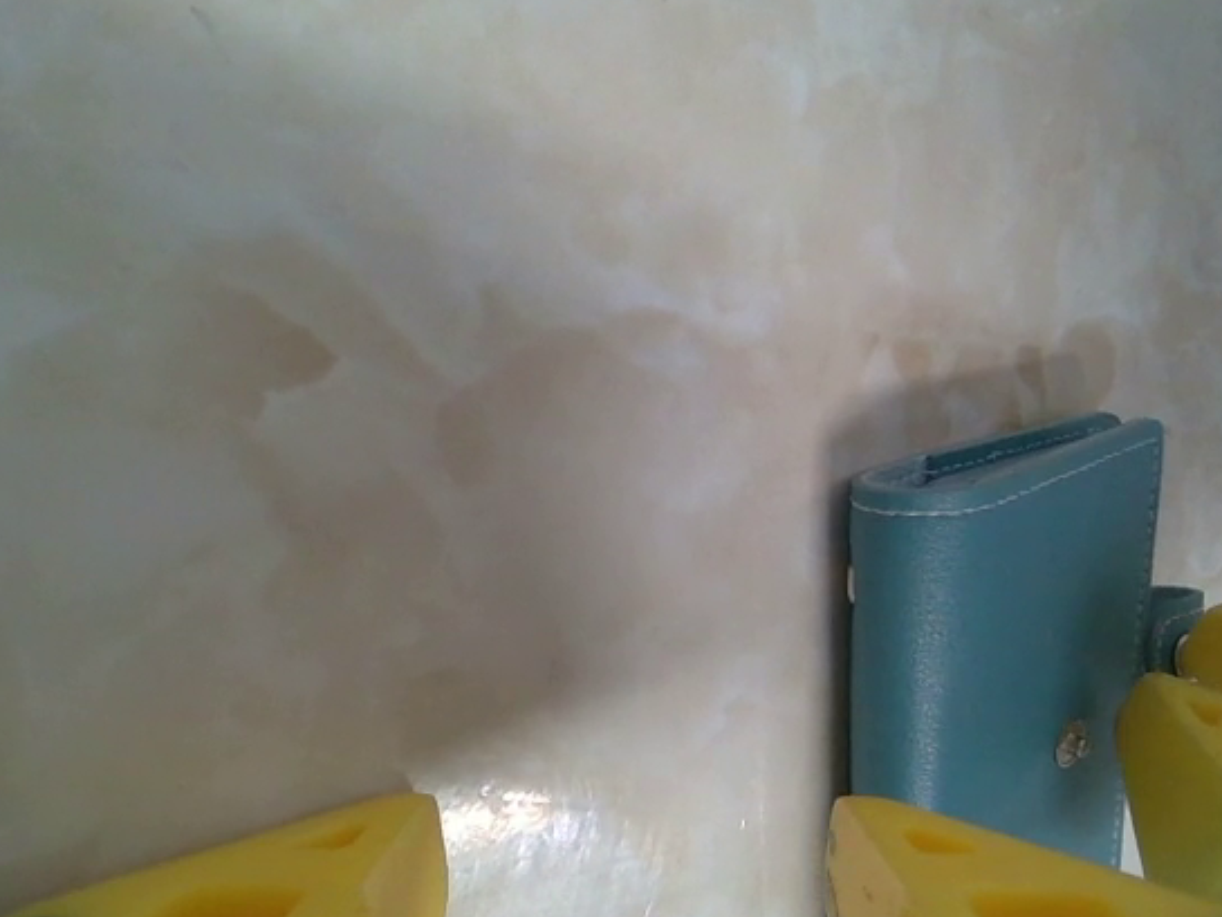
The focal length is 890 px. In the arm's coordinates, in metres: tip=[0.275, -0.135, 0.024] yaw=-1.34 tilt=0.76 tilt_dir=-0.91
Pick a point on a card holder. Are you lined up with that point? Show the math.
Card holder: at (1007, 628)
Where the gripper would land, going straight down: (557, 789)
Error right in the image ≈ 0.066 m
Error up in the image ≈ 0.012 m
Image right, in the arm's axes = (cos(yaw), sin(yaw)) = (cos(-1.34), sin(-1.34)) = (0.229, -0.973)
Image up, in the arm's axes = (-sin(yaw), cos(yaw)) = (0.973, 0.229)
Move = error right * image right + error up * image up = 0.066 * (0.229, -0.973) + 0.012 * (0.973, 0.229) = (0.027, -0.061) m
Goal = tip + move = (0.275, -0.135) + (0.027, -0.061) = (0.302, -0.196) m
Distance to move = sqrt(0.027^2 + (-0.061)^2) = 0.067 m
Lined up (within 0.02 m)? 0.067 >= 0.02, so no
